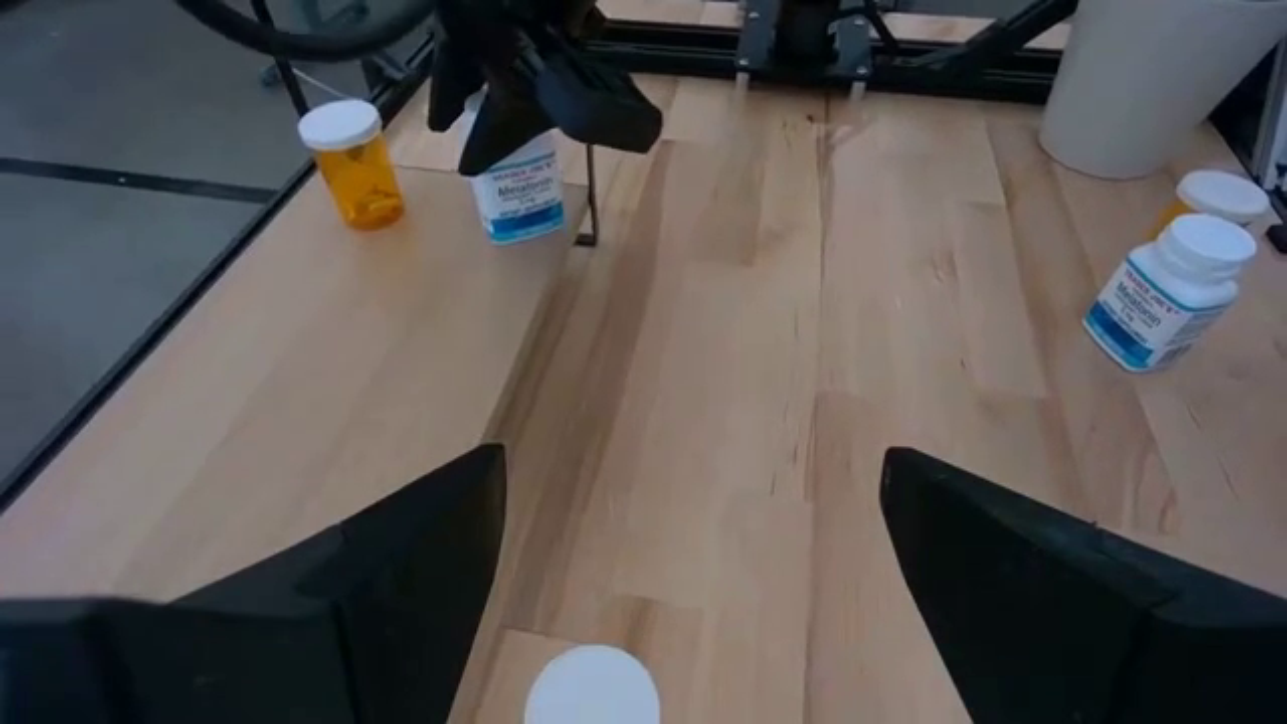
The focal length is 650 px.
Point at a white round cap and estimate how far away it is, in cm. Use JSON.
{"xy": [592, 690], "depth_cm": 22.0}
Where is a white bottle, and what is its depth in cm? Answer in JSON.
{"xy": [1169, 292], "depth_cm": 35.1}
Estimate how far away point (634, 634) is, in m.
0.30
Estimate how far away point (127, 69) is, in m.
2.49
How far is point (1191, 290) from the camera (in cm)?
34.6
